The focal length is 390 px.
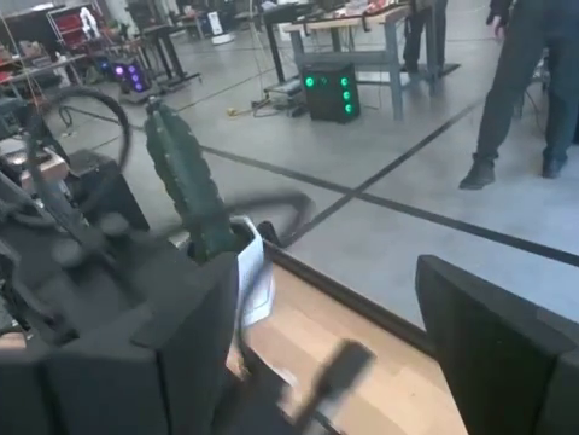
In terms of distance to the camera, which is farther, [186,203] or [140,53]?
[140,53]

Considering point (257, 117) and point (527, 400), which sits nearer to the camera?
point (527, 400)

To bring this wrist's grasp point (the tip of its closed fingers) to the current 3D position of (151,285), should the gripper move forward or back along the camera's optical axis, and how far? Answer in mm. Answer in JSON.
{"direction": "forward", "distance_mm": 82}

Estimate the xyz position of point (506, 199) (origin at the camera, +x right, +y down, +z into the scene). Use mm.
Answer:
(1187, -96, 2131)

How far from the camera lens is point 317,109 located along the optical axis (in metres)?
3.713

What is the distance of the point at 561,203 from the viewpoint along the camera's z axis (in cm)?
199.6

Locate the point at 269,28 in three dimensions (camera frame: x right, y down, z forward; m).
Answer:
(-0.217, -2.064, 4.259)

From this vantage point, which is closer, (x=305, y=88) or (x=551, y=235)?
(x=551, y=235)

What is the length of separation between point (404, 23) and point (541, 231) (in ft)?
7.786

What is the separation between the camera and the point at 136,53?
5033 millimetres

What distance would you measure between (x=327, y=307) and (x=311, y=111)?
3.339m

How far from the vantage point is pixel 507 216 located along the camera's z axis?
2004 mm

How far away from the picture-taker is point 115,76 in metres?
5.028

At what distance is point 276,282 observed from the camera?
0.713 metres

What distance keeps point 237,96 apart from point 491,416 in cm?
525.8

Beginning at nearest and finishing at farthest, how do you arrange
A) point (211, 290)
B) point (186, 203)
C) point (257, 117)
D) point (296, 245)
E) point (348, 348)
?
1. point (211, 290)
2. point (348, 348)
3. point (186, 203)
4. point (296, 245)
5. point (257, 117)

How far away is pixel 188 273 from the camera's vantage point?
19.5cm

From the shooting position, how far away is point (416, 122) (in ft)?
10.653

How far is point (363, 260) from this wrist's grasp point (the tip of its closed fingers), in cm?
192.2

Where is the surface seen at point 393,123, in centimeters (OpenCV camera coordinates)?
(89.1, -79.8, 333.5)

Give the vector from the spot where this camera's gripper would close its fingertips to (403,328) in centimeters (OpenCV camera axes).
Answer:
(15.0, 13.7, 44.2)

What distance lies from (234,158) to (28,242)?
3294 millimetres

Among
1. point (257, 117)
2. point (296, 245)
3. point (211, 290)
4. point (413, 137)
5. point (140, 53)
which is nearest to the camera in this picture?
point (211, 290)

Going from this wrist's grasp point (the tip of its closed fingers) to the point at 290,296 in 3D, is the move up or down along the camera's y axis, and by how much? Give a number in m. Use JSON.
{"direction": "down", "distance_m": 0.117}

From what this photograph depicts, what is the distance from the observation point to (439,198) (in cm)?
228.0

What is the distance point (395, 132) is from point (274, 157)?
40.04 inches

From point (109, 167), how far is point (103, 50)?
3109 mm
